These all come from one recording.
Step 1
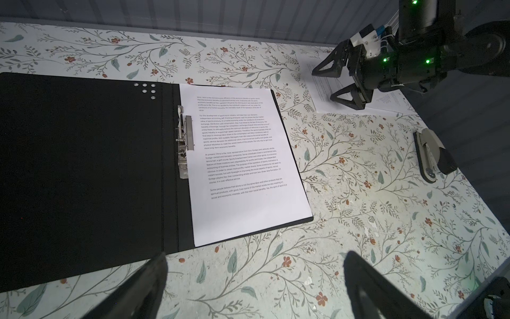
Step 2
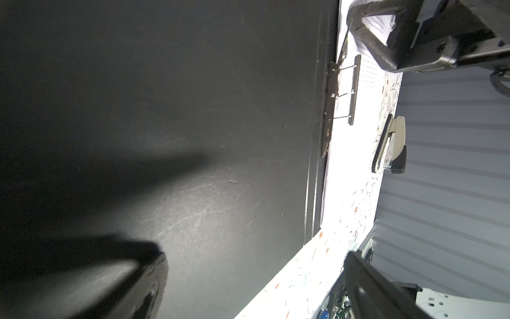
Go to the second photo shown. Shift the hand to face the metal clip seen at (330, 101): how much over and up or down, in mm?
91 millimetres to the right, 51 millimetres up
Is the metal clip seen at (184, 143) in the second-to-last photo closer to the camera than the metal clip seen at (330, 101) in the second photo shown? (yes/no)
no
